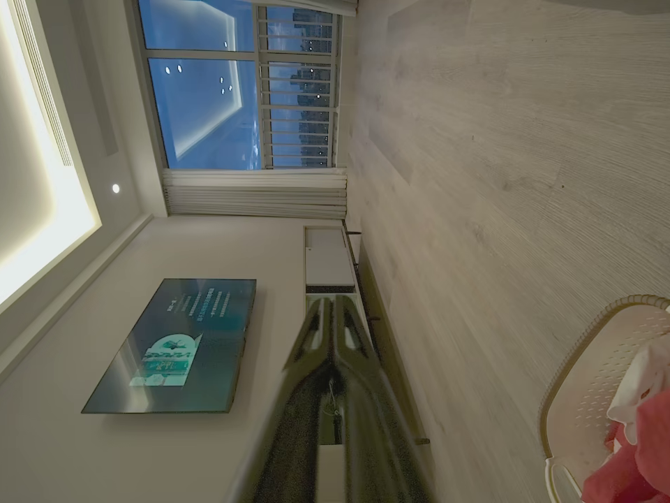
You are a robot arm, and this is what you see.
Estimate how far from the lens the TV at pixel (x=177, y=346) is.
~2.030 m
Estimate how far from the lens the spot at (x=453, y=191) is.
~1.179 m
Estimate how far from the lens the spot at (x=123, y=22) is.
~2.989 m
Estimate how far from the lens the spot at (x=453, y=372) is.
~1.198 m
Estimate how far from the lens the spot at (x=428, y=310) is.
~1.448 m
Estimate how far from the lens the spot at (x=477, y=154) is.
~1.029 m
